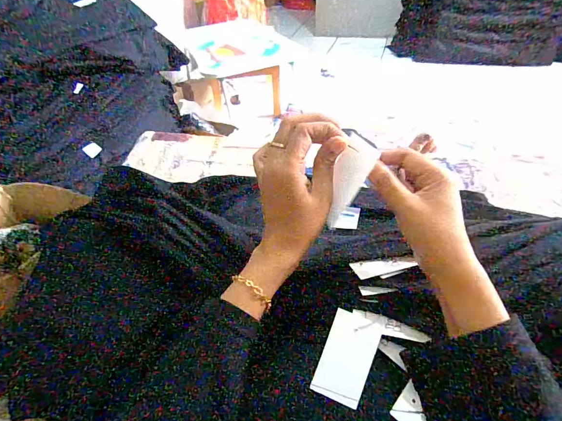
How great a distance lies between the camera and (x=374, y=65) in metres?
1.879

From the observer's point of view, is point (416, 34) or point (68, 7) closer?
point (68, 7)

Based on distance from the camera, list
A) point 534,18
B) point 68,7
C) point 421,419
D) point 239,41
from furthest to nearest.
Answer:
1. point 534,18
2. point 239,41
3. point 68,7
4. point 421,419

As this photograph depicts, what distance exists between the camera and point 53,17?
72.0 cm

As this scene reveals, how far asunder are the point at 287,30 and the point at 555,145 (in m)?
1.589

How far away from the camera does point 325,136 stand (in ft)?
1.012

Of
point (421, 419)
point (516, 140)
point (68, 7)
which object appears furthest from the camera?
point (516, 140)

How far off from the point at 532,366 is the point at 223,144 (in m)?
0.486

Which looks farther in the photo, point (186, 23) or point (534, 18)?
point (186, 23)

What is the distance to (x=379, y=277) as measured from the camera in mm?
364

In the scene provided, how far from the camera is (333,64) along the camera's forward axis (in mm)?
1861

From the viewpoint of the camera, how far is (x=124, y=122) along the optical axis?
36.58 inches

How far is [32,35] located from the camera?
67.8 centimetres

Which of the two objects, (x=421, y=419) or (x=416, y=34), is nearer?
(x=421, y=419)

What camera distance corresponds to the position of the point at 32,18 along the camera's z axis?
67.8cm

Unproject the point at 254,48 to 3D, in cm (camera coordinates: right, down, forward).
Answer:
(-9.9, -59.3, 131.8)

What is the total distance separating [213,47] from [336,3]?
1.141m

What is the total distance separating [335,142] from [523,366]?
243mm

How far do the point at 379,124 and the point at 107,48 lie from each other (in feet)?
3.080

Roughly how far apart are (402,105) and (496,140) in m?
0.365

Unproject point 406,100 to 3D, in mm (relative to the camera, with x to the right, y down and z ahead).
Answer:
(515, -456, 1524)

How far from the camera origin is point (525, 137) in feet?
3.988

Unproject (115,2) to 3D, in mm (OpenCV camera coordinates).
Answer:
(-403, -505, 859)
